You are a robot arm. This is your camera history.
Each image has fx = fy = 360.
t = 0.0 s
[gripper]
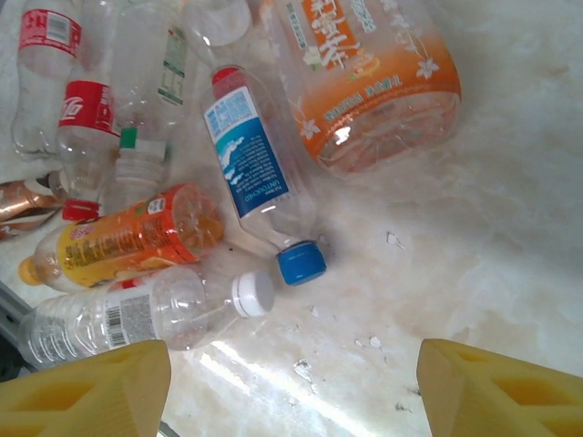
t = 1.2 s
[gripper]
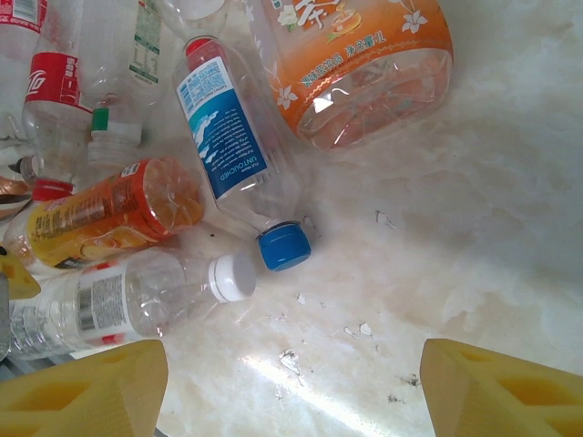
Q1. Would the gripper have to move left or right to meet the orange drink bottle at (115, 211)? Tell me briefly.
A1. Looks like left.

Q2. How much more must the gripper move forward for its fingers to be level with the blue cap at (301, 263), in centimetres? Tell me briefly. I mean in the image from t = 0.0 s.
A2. 13.3 cm from the fingertips.

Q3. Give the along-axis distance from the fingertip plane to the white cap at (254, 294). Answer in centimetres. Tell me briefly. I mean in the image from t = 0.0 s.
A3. 12.6 cm from the fingertips.

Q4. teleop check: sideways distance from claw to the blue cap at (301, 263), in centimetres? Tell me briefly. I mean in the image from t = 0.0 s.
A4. About 0.7 cm to the right, I think.

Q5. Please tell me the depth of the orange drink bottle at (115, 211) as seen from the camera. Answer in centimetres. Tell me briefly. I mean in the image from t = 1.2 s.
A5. That's 24.9 cm.

